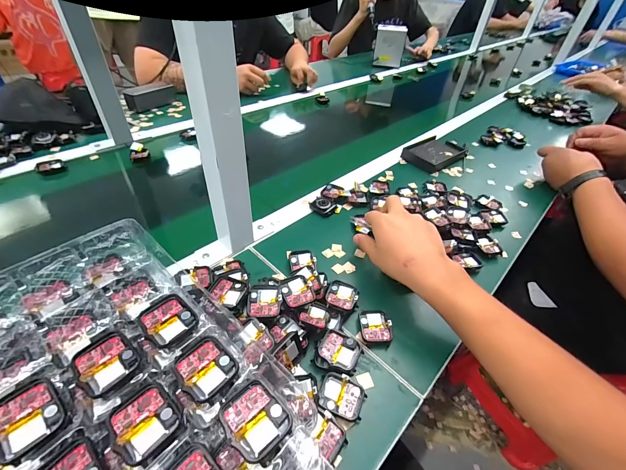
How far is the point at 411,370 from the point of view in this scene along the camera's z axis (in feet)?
1.125

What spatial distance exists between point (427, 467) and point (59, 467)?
0.969 meters

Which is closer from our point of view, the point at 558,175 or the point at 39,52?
the point at 558,175

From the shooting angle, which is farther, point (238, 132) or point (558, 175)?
point (558, 175)

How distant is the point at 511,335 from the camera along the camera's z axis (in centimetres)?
29.4

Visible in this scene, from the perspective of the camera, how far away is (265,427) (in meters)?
0.199

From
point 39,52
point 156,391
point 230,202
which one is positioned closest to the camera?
point 156,391

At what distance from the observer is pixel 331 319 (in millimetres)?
362

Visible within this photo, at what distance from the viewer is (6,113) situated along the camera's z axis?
65.6 centimetres

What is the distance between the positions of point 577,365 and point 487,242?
24.0 centimetres

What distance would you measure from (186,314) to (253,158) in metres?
2.099

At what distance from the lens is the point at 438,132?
781 millimetres

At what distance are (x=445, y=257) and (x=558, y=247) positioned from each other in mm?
500

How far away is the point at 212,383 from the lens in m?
0.221

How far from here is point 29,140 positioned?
2.068ft

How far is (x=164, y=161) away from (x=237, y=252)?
45.5 centimetres

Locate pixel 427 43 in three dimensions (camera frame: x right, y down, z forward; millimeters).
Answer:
(590, -987, 1543)

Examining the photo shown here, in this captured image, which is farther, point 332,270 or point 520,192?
point 520,192

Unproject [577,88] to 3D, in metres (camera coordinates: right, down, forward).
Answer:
(0.964, -0.532, 1.089)

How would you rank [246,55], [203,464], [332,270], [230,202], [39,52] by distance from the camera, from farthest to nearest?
[39,52] → [246,55] → [332,270] → [230,202] → [203,464]

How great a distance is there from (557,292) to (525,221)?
0.262 m

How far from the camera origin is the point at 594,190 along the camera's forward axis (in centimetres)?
54.8

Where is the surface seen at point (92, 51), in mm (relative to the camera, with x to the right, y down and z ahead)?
(-408, -338, 552)
